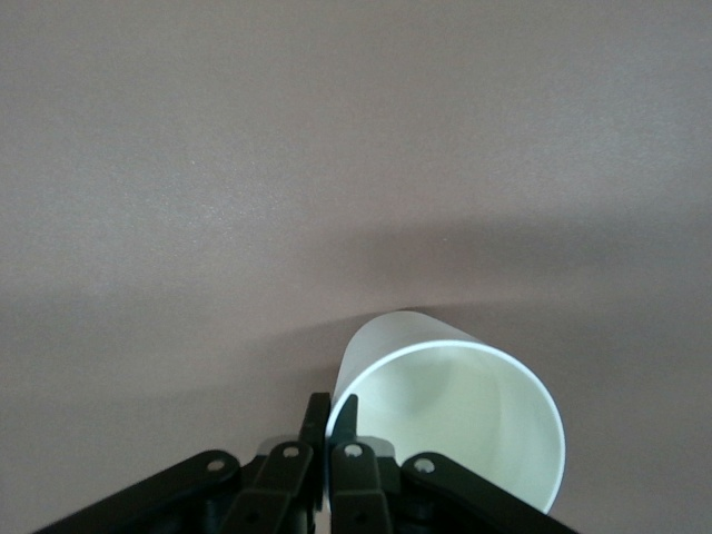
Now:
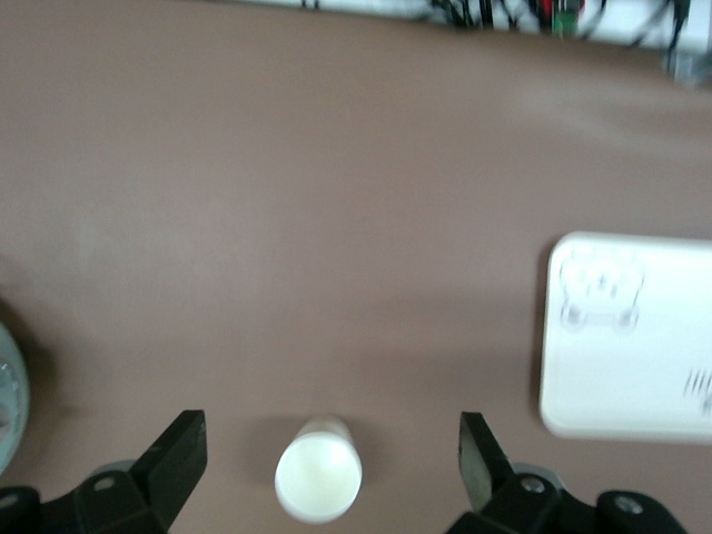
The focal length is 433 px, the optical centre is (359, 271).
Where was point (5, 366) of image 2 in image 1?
out of view
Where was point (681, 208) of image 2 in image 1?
out of view
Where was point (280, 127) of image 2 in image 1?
out of view
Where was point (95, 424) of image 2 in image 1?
out of view
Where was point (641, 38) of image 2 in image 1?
out of view
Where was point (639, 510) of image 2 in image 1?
on the gripper
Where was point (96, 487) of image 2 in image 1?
on the gripper
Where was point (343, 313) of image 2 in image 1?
[393, 65]
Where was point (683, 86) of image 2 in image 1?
out of view
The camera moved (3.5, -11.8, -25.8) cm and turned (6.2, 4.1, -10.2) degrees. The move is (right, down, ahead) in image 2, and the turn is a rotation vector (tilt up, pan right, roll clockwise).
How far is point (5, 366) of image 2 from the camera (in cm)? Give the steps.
In image 1: out of view, so can't triangulate
Depth by eye ≈ 40.3 cm
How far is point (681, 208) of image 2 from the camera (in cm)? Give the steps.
In image 1: out of view, so can't triangulate
Depth by eye ≈ 50.5 cm
